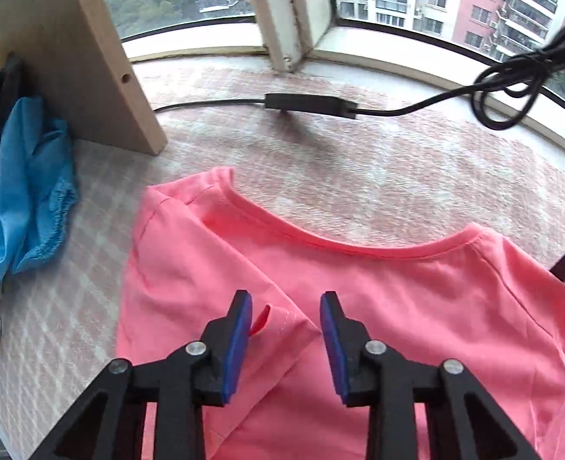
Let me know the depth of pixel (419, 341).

4.9in.

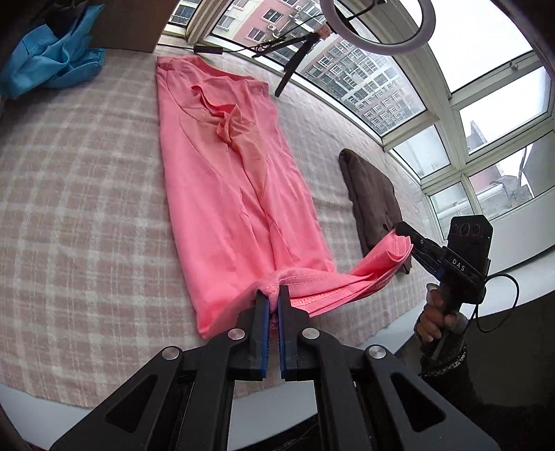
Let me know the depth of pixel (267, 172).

11.4in.

